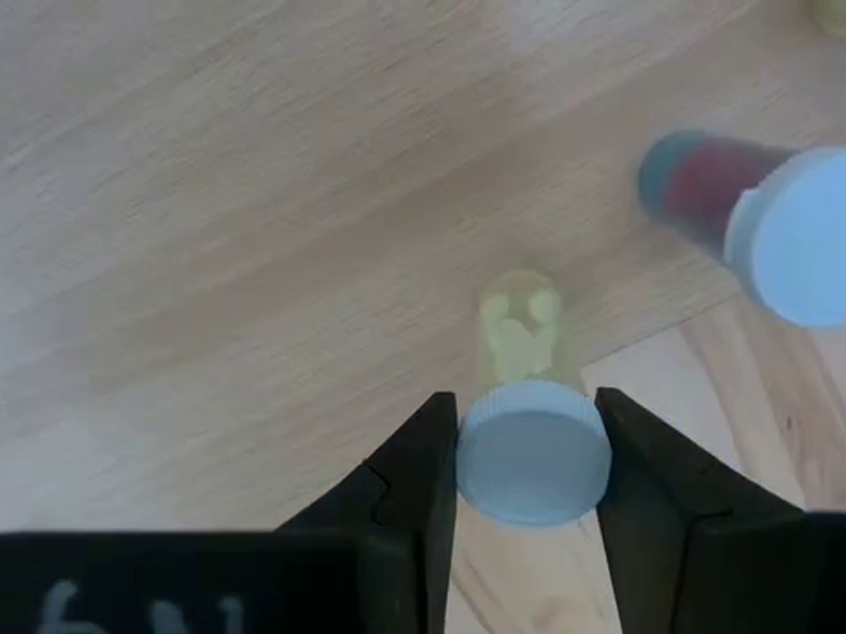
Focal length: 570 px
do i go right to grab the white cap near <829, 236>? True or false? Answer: True.
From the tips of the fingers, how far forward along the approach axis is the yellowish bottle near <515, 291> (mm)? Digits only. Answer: 43
